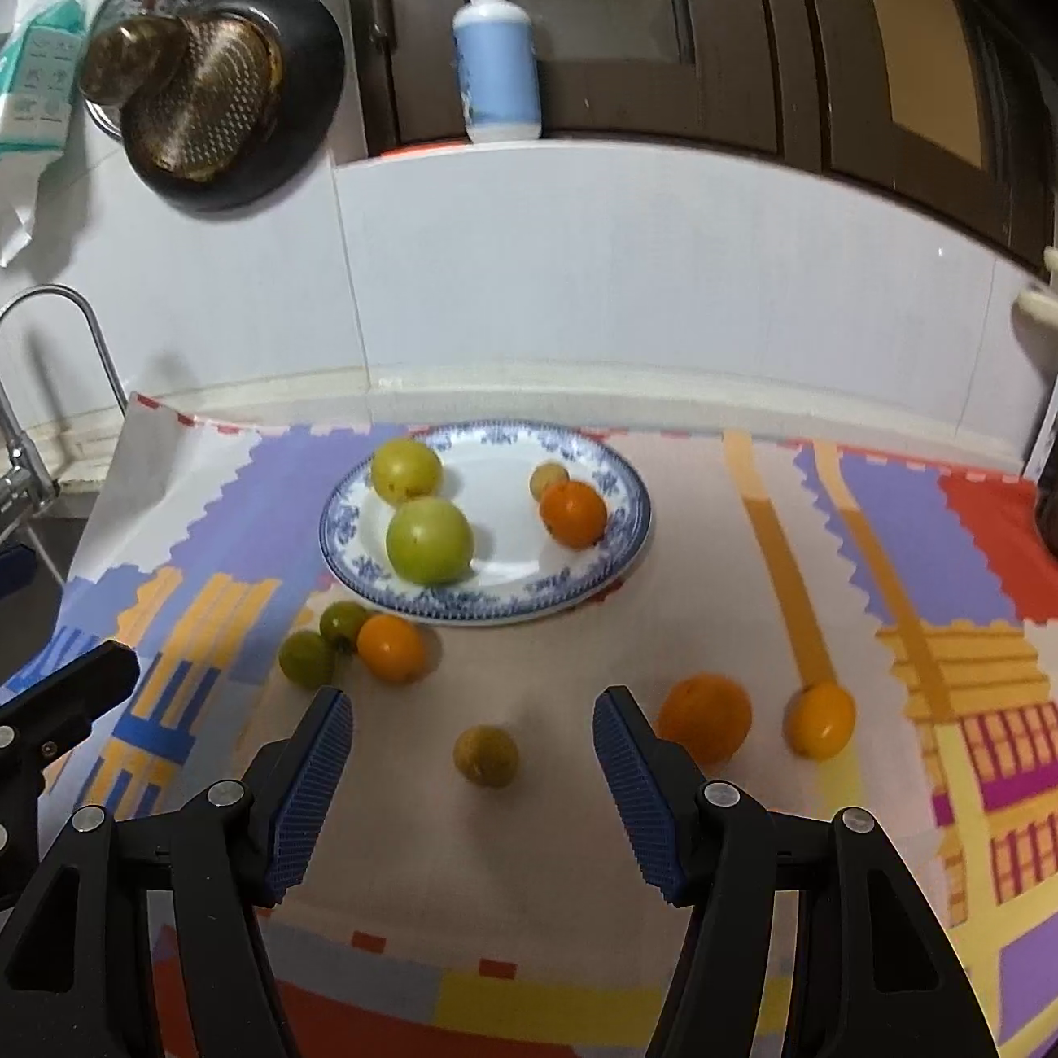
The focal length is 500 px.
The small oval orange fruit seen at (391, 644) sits 0.231 metres from the camera.
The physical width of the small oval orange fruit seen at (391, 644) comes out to 0.030 metres.
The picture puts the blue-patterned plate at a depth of 0.287 metres.
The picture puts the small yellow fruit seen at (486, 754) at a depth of 0.187 metres.
